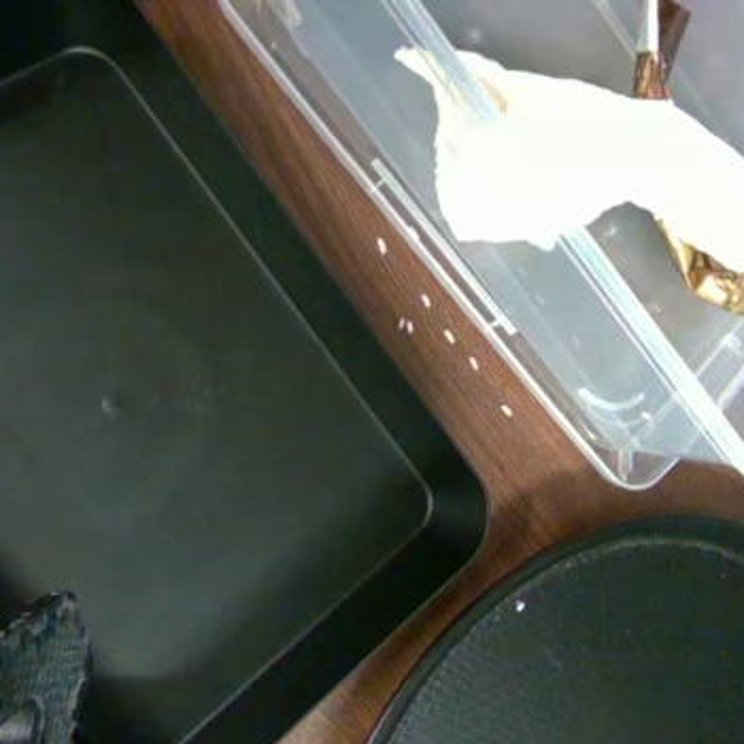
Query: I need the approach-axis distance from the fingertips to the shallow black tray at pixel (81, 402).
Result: 169 mm.
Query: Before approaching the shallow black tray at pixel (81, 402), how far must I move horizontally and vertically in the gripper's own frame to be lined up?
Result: 136 mm to the left, 54 mm down.
